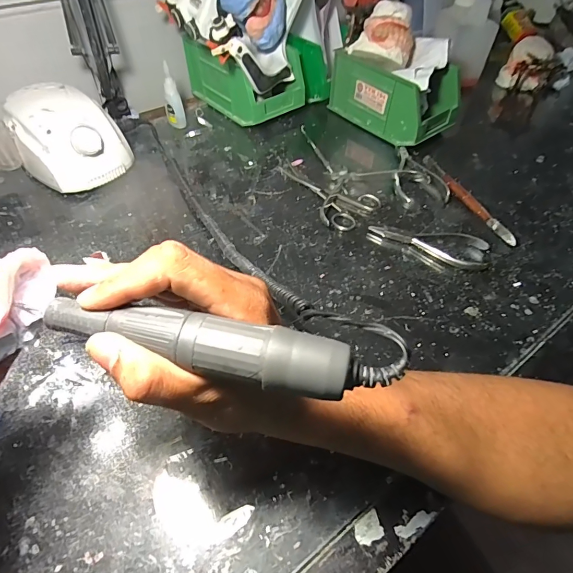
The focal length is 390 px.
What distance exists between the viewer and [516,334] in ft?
1.179

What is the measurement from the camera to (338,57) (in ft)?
1.860

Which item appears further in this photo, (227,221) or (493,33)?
(493,33)

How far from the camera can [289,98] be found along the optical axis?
0.581 metres

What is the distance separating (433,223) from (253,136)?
0.291 metres

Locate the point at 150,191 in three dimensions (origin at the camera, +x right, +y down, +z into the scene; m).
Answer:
(-0.169, -0.117, 0.479)

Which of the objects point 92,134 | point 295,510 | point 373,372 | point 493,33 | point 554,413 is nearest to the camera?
point 373,372

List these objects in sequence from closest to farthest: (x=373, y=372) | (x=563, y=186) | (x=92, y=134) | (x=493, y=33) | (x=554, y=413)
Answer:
(x=373, y=372)
(x=554, y=413)
(x=92, y=134)
(x=563, y=186)
(x=493, y=33)

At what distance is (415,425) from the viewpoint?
229 millimetres

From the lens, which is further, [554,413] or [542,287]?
[542,287]

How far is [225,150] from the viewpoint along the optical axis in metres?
0.542

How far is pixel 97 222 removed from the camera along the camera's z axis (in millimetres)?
443

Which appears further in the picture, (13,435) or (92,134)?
(92,134)

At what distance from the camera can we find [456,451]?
23.1cm

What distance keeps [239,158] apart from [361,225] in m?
0.201

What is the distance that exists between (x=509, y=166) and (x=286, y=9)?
38.1 centimetres

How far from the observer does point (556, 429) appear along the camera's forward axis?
23.3 centimetres

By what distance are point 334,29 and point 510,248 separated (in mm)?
451

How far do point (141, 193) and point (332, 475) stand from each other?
382 millimetres

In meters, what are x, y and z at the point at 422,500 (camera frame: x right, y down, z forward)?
(0.095, 0.149, 0.270)

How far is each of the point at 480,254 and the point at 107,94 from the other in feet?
1.666

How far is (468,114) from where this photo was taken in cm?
72.0

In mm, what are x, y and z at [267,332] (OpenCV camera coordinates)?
(-8, 20, 169)
